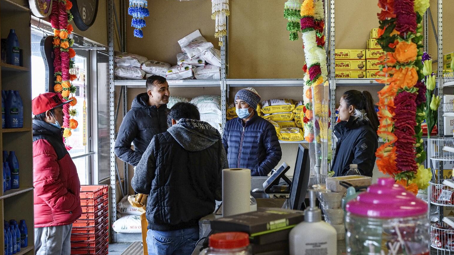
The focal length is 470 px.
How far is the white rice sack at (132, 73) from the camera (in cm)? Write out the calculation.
Edge pixels: (114, 72), (145, 73)
Physical size ≈ 38.6 cm
Size in the image = √((145 - 114)² + (73 - 72)²) = 31 px
Distance from the camera = focal length · physical size / size in the image = 470 · 38.6 / 31 = 585.2 cm
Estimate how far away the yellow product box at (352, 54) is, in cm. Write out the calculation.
Edge pixels: (334, 54), (365, 54)
Physical size ≈ 36.4 cm
Size in the image = 365 - 334 = 31 px
Distance from the camera = focal length · physical size / size in the image = 470 · 36.4 / 31 = 551.9 cm
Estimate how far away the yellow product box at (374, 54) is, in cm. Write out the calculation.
Edge pixels: (365, 54), (384, 53)
Physical size ≈ 22.5 cm
Size in the image = √((384 - 365)² + (54 - 53)²) = 19 px
Distance from the camera = focal length · physical size / size in the image = 470 · 22.5 / 19 = 556.6 cm
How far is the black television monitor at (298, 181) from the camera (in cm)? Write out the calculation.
Edge pixels: (306, 147), (294, 209)
Physical size ≈ 30.7 cm
Size in the image = √((306 - 294)² + (209 - 147)²) = 63 px
Distance from the camera = focal length · physical size / size in the image = 470 · 30.7 / 63 = 229.0 cm
